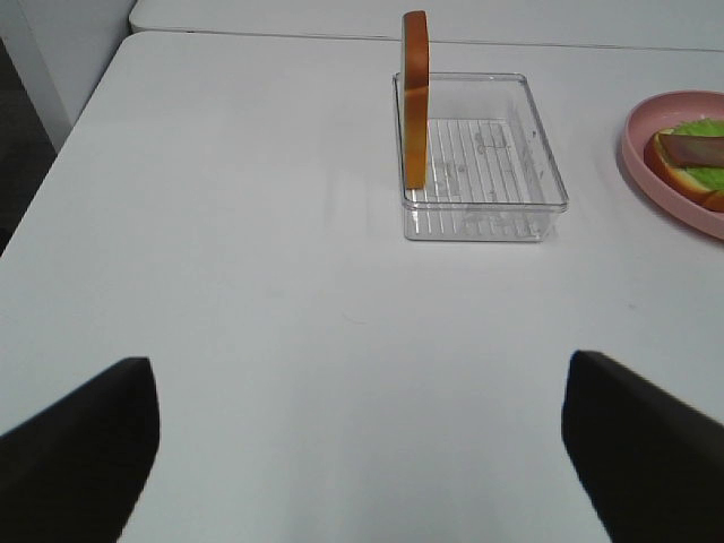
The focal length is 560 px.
In camera coordinates, the plate @ (644, 169) has a depth of 51 cm.
A straight line from point (609, 214) to the plate @ (644, 169) would be 5 cm long.
From the lens, point (386, 453) is about 36 cm away.
Out of point (688, 414) and point (652, 36), closest to the camera is point (688, 414).
Point (609, 214) sits 51 cm from the camera.
